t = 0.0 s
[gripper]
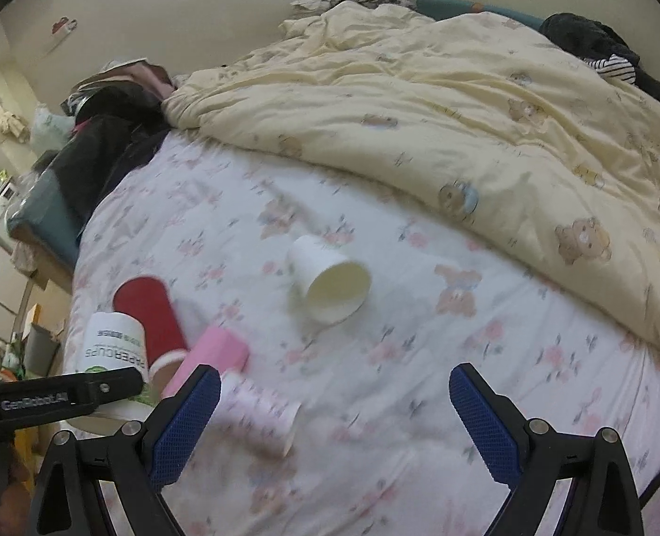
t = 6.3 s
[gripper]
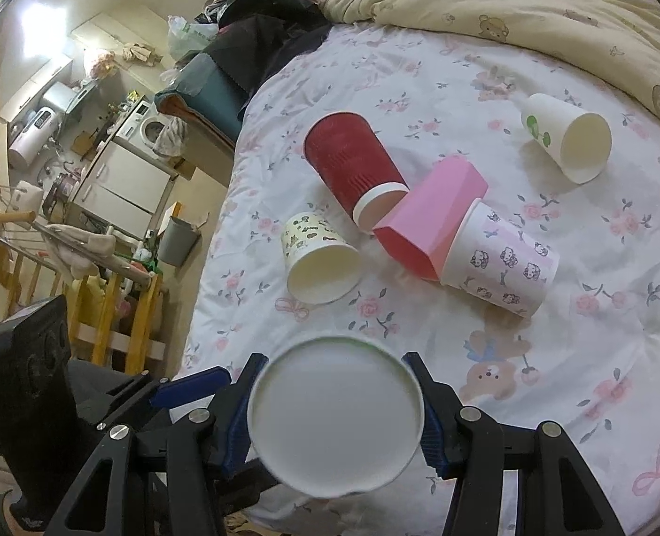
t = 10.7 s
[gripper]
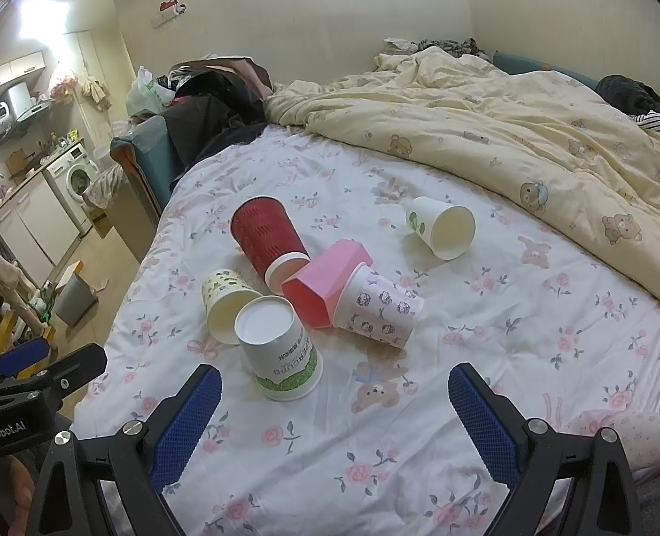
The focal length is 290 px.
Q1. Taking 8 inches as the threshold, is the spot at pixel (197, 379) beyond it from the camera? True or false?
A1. False.

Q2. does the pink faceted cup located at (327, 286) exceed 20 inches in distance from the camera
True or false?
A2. False.

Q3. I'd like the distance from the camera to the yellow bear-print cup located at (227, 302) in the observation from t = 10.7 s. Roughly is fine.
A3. About 11 inches.

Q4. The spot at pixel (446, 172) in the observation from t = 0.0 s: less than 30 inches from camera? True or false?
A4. True.

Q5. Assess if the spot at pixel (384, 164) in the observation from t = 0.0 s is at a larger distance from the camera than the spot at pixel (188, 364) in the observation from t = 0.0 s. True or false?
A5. True.

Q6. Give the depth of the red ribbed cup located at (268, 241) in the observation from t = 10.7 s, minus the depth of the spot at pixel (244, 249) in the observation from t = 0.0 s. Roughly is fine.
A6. -2 inches.

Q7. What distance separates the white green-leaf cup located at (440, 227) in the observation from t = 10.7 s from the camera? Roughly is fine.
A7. About 13 inches.

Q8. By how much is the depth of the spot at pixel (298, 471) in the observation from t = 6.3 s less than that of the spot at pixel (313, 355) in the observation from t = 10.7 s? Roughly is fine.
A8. 7 inches.

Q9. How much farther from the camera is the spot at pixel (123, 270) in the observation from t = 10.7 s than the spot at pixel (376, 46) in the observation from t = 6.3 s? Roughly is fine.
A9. 35 inches.

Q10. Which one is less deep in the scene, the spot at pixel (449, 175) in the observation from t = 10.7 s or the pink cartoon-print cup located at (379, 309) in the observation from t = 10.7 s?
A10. The pink cartoon-print cup located at (379, 309) in the observation from t = 10.7 s.

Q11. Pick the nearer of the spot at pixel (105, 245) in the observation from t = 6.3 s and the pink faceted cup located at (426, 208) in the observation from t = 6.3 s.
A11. The pink faceted cup located at (426, 208) in the observation from t = 6.3 s.

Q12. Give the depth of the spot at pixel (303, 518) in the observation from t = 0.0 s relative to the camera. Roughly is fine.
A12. About 7 inches.

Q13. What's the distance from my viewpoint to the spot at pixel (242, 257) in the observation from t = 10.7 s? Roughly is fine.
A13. About 17 inches.

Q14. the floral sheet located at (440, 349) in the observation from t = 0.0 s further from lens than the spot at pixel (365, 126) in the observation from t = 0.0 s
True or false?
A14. False.

